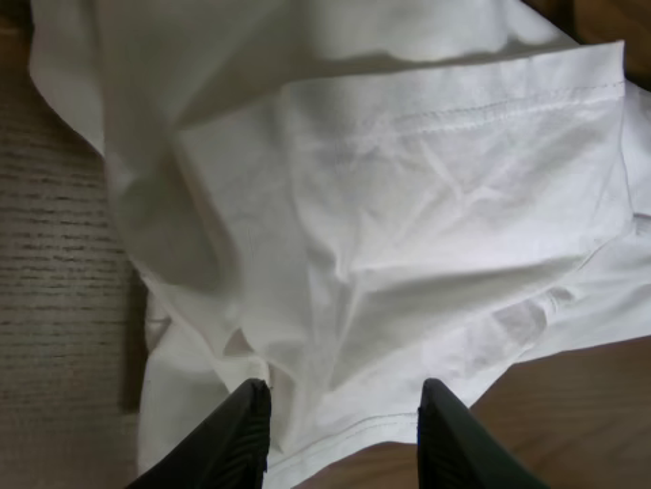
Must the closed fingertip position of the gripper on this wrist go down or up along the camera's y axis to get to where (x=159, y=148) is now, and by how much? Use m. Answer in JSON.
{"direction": "up", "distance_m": 0.063}

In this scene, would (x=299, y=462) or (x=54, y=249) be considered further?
(x=299, y=462)

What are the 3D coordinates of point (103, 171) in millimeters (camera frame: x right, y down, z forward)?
(-68, -22, 137)

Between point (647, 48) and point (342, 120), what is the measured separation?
157mm

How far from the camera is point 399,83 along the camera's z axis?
0.494ft

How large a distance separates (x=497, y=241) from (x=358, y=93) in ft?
0.286

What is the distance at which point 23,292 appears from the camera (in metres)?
0.143

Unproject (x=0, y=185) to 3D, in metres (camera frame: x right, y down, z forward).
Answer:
(-0.094, -0.017, 0.128)

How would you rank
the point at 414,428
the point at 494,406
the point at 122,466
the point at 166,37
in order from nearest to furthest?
the point at 166,37 → the point at 122,466 → the point at 414,428 → the point at 494,406

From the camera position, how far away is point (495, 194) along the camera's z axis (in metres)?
0.176

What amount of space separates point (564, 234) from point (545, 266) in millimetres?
17

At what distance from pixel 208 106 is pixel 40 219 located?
6.2 cm

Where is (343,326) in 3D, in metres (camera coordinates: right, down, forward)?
(0.007, 0.033, 0.175)

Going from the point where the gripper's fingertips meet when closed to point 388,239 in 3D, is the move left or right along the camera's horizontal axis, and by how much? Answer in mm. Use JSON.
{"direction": "right", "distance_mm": 22}

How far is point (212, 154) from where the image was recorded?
0.451ft

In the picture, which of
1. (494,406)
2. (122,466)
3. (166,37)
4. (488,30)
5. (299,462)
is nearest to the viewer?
(166,37)

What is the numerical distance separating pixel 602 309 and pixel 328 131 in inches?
7.94

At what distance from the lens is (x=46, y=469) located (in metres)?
0.171

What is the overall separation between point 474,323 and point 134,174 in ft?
0.509

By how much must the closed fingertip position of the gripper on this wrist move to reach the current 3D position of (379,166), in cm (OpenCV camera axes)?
(1.7, -6.2, 6.2)

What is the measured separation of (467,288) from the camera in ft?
0.617

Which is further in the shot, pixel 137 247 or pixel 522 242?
pixel 522 242

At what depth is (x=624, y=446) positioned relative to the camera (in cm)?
36.3

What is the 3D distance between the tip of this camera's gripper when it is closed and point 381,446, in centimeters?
16.8

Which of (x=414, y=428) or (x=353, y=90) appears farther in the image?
(x=414, y=428)

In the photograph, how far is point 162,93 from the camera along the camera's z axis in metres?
0.131

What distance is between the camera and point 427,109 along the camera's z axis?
0.515ft
